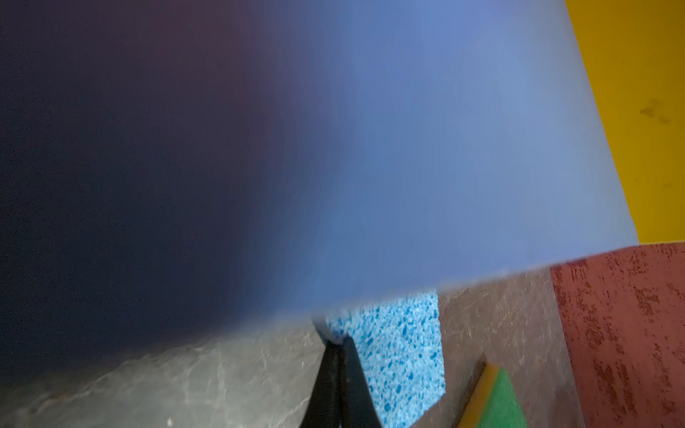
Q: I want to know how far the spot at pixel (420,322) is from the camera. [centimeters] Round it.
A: I'd estimate 11 cm.
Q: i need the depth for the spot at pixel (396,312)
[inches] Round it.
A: About 4 in from the camera.
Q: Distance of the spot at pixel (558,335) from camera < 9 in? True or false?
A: false
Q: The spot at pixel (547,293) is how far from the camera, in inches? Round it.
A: It's about 17 in away.
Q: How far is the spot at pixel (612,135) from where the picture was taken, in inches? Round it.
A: Roughly 6 in from the viewpoint.
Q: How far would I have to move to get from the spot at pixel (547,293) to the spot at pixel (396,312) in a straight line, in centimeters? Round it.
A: Straight line: 50 cm.
